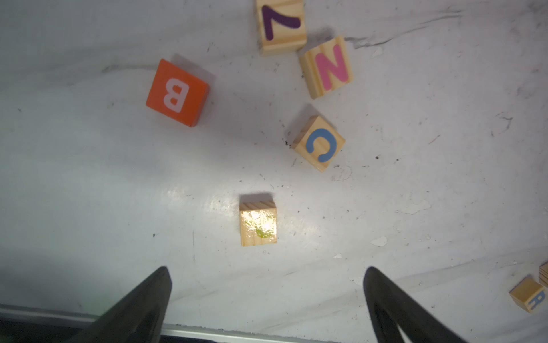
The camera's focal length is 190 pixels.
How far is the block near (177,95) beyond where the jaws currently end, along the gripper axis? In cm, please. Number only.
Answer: 6.7
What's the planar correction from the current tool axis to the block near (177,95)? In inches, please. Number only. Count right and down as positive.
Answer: [-2.3, -2.8]
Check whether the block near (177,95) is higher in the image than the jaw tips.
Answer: yes
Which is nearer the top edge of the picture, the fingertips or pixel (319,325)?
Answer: the fingertips
